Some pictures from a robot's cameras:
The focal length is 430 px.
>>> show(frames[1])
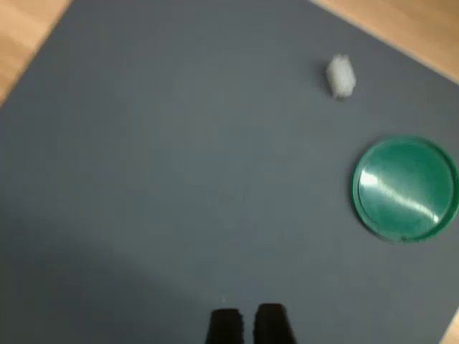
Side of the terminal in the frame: right.
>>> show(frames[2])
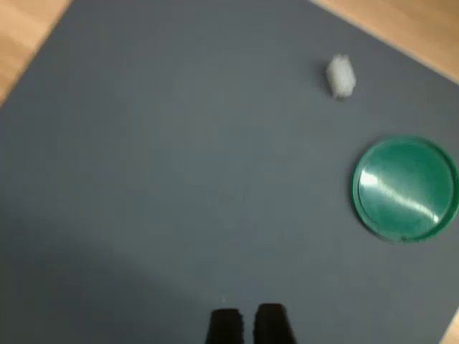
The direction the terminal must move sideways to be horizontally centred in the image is left.
